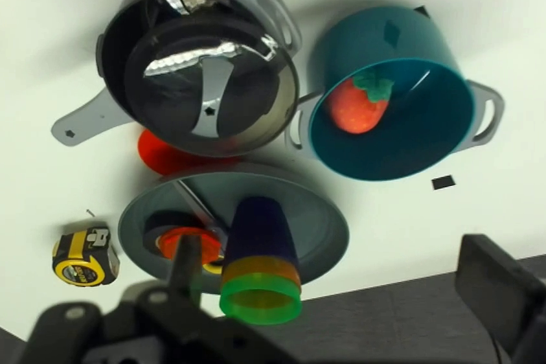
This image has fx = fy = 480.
Jaw opening for the tape measure @ (86, 256)?

roughly 73 millimeters

Quick one: depth of the lid @ (213, 88)?

roughly 300 millimeters

Could you estimate how far the grey plate @ (331, 234) is from the camera?

roughly 521 millimeters

I need to know which of the red toy @ (355, 109) and the tape measure @ (86, 256) is farther from the camera.

the tape measure

between the cups @ (261, 238) and the blue pot @ (388, 40) which is further from camera

the cups

